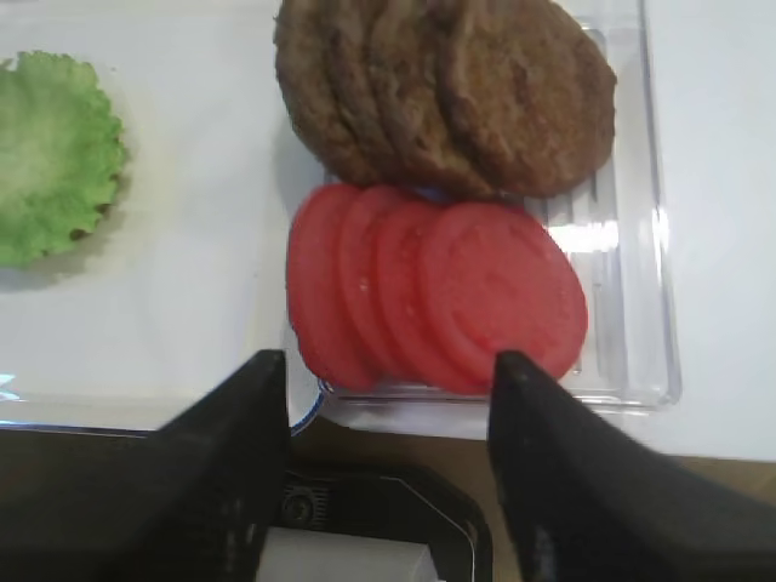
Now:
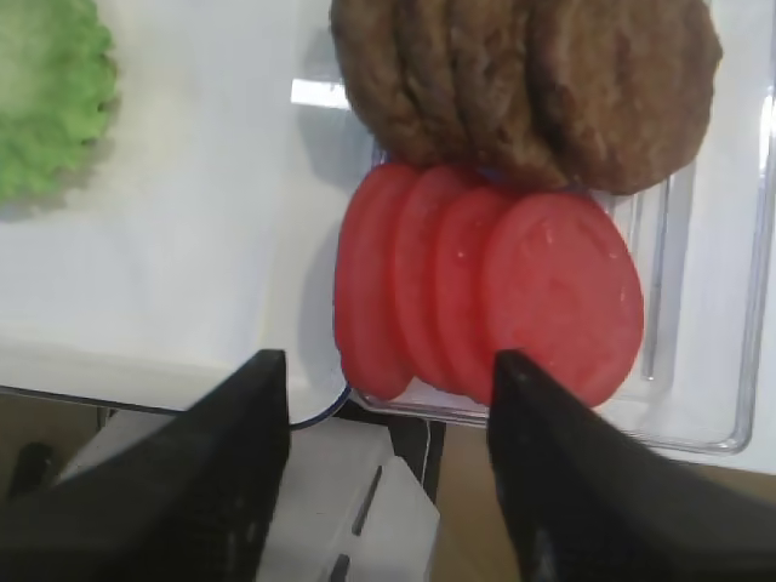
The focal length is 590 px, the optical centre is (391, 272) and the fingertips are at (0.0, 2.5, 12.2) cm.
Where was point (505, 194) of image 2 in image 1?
[440, 206]
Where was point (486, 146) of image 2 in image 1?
[410, 155]
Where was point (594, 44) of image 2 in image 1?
[492, 70]
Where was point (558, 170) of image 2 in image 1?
[480, 179]
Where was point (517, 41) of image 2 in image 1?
[426, 73]
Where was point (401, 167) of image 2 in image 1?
[346, 186]
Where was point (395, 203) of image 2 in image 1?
[339, 210]
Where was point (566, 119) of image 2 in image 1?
[472, 127]
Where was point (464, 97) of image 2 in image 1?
[386, 117]
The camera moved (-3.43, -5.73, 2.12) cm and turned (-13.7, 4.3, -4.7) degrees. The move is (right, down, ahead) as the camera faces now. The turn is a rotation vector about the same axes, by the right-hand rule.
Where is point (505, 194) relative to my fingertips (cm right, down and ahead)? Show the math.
Same point in image 1: (440, 206)
Lens distortion: small
Without the rotation = (440, 206) rotated by (13.7, -4.3, 4.7) degrees = (409, 60)
Parallax in y = 60 - 194 = -134 px
Pixels from centre = 60 - 272 = -212 px
Depth = (focal length * move down - pixels from centre * move ahead) / parallax = (590 * (-5.73) - (-212) * 2.12) / (-134) = (-3380.7 - (-449.44)) / (-134) = -2931.26 / (-134) = 21.9 cm
Right of the camera = (x - centre x) * depth / focal length = (505 - 391) * 21.9 / 590 = 4.2 cm
Down from the camera = (y - centre y) * depth / focal length = (194 - 272) * 21.9 / 590 = -2.9 cm
From the fingertips = (right, down, depth) - fingertips = (4.2, -2.9, 21.9) - (0.0, 2.5, 12.2) = (4.2, -5.4, 9.7) cm
If I closed now, would that point be between the fingertips? no
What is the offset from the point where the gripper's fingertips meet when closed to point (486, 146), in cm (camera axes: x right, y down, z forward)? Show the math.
Same point in image 1: (410, 155)
Lens distortion: small
Without the rotation = (410, 155) rotated by (13.7, -4.3, 4.7) degrees = (382, -2)
Parallax in y = -2 - 146 = -148 px
Pixels from centre = -2 - 272 = -274 px
Depth = (focal length * move down - pixels from centre * move ahead) / parallax = (590 * (-5.73) - (-274) * 2.12) / (-148) = (-3380.7 - (-580.88)) / (-148) = -2799.82 / (-148) = 18.9 cm
Right of the camera = (x - centre x) * depth / focal length = (486 - 391) * 18.9 / 590 = 3.0 cm
Down from the camera = (y - centre y) * depth / focal length = (146 - 272) * 18.9 / 590 = -4.0 cm
From the fingertips = (right, down, depth) - fingertips = (3.0, -4.0, 18.9) - (0.0, 2.5, 12.2) = (3.0, -6.5, 6.7) cm
If I closed now, would that point be between the fingertips? no
